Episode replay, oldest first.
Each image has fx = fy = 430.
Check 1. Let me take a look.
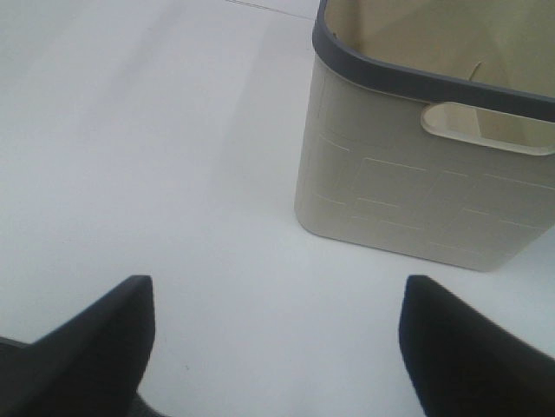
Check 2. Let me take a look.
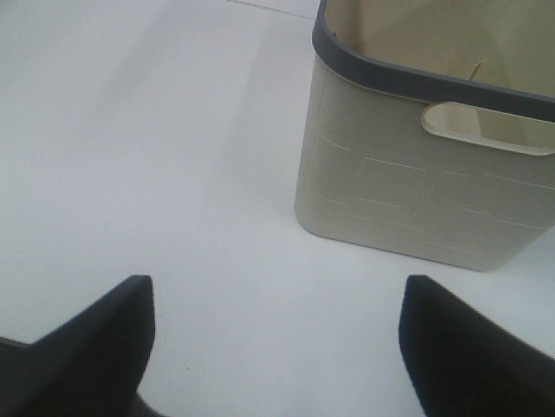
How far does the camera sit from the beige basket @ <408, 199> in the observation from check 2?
366 millimeters.
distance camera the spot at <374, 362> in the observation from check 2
368 millimeters.
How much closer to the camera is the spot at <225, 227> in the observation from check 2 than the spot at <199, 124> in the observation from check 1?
87 millimeters.
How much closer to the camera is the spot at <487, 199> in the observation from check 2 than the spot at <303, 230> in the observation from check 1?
95 millimeters.
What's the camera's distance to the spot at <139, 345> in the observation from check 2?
107 millimeters.
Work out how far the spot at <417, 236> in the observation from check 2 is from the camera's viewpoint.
406 millimeters.
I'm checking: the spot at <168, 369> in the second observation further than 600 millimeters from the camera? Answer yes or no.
No.
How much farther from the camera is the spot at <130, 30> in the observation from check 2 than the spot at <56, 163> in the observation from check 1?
160 millimeters.
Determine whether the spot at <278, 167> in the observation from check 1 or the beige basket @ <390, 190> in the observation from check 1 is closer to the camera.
The beige basket @ <390, 190> in the observation from check 1.
